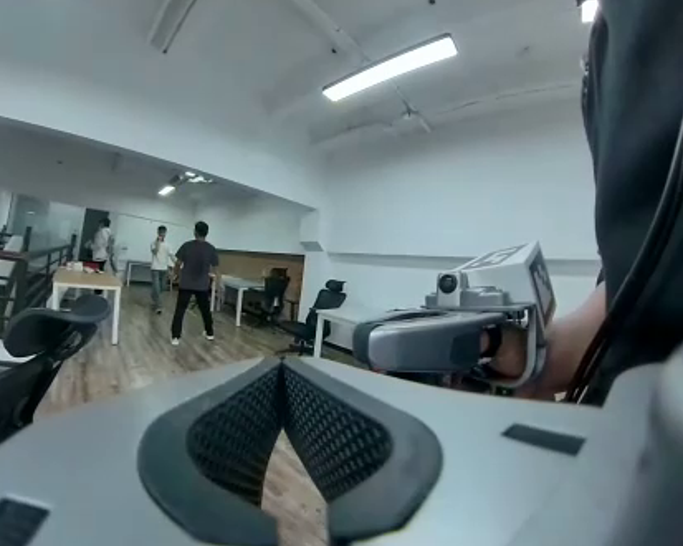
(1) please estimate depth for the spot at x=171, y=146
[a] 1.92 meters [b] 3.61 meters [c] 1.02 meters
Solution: a
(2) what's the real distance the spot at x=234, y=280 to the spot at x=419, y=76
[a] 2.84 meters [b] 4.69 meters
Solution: b
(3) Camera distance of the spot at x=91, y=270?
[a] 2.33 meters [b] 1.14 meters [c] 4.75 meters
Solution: a
